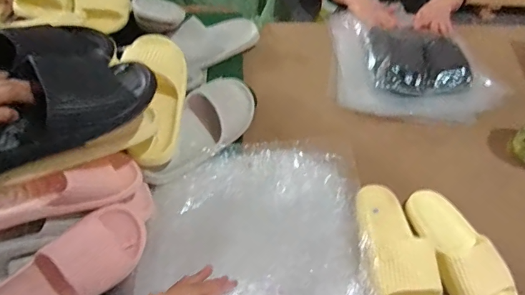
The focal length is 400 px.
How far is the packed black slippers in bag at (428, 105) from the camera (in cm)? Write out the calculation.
Edges: (329, 28), (508, 92)
Actual size ~ 44.4 cm
Apparent size = sqrt((508 - 329)**2 + (92 - 28)**2) = 190 px
Distance = focal length * actual size / apparent size = 400 * 44.4 / 190 = 93.5 cm
